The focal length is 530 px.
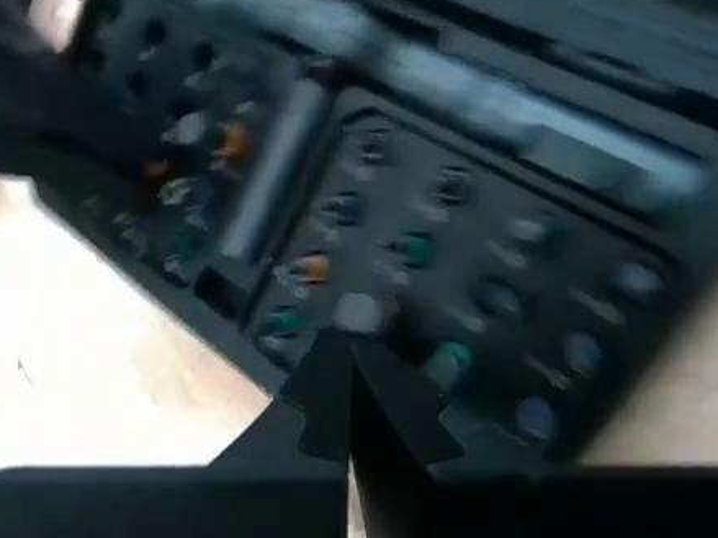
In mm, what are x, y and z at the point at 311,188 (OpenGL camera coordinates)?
(-12, 19, -127)

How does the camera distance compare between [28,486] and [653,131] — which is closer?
[28,486]

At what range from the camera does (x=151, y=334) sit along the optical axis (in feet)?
0.618

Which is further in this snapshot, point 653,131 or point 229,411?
point 229,411

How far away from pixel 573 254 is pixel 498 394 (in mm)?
29

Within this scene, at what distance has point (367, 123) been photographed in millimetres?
121

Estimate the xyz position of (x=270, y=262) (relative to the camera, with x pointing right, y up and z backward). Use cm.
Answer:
(-2.2, 0.2, -13.0)

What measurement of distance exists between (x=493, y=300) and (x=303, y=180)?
5.3 centimetres

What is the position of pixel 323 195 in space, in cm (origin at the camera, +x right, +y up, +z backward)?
(-0.9, 1.7, -12.5)

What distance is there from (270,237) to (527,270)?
6.1cm

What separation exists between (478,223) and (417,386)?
0.135 ft

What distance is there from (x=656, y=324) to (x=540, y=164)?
0.113 ft

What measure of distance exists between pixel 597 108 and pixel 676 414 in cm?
5.5

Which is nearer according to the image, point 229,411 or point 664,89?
point 664,89

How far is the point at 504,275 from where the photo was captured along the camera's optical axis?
0.105 meters

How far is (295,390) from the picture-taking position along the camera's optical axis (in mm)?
76

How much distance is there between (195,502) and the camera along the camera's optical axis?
3.4cm

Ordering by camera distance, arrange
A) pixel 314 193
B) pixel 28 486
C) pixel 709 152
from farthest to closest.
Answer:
pixel 314 193
pixel 709 152
pixel 28 486

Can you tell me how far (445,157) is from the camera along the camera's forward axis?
0.366 feet

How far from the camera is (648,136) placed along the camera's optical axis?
9.9 cm

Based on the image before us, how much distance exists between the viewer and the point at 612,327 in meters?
0.098

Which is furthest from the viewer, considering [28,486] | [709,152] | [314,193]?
[314,193]

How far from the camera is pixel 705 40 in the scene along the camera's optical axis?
9.8 centimetres
